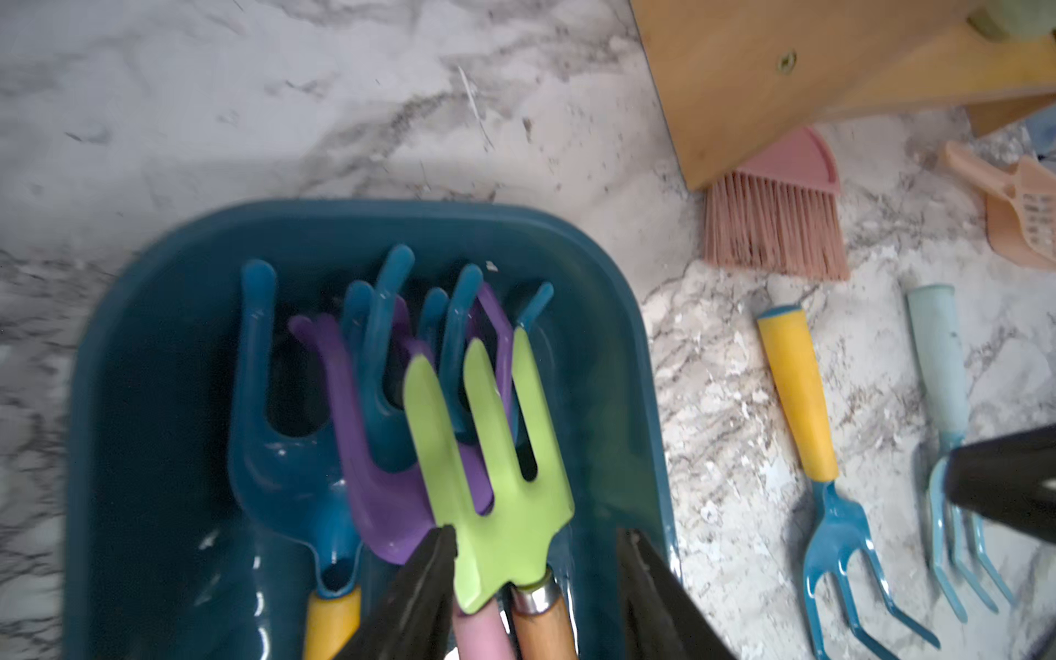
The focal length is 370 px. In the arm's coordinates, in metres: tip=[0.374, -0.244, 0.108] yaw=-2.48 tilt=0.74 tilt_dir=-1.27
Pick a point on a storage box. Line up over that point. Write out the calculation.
Storage box: pixel (170, 342)
Where the gripper would land: (488, 500)
Offset right in the image ≈ -0.103 m
Offset up in the image ≈ 0.051 m
Image right, in the arm's axes = (cos(yaw), sin(yaw)) = (cos(-2.48), sin(-2.48)) = (-0.789, -0.614)
Image up, in the arm's axes = (-sin(yaw), cos(yaw)) = (0.614, -0.789)
Move = offset right × image right + offset up × image up = -0.103 × (-0.789, -0.614) + 0.051 × (0.614, -0.789) = (0.113, 0.023) m
Goal = tip + move = (0.374, -0.244) + (0.113, 0.023) = (0.487, -0.221) m
Distance to move = √(0.113² + 0.023²) = 0.115 m
Lined up before moving (within 0.02 m)? 0.115 ≥ 0.02, so no
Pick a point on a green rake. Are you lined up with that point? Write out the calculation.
Green rake: pixel (491, 455)
Where the gripper would land: (488, 500)
Offset right in the image ≈ 0.002 m
Offset up in the image ≈ 0.017 m
Image right, in the arm's axes = (cos(yaw), sin(yaw)) = (cos(-2.48), sin(-2.48)) = (-0.789, -0.614)
Image up, in the arm's axes = (-sin(yaw), cos(yaw)) = (0.614, -0.789)
Move = offset right × image right + offset up × image up = 0.002 × (-0.789, -0.614) + 0.017 × (0.614, -0.789) = (0.009, -0.015) m
Goal = tip + move = (0.374, -0.244) + (0.009, -0.015) = (0.383, -0.259) m
Distance to move = √(0.009² + (-0.015)²) = 0.017 m
Lined up (within 0.02 m)? 0.017 < 0.02, so yes
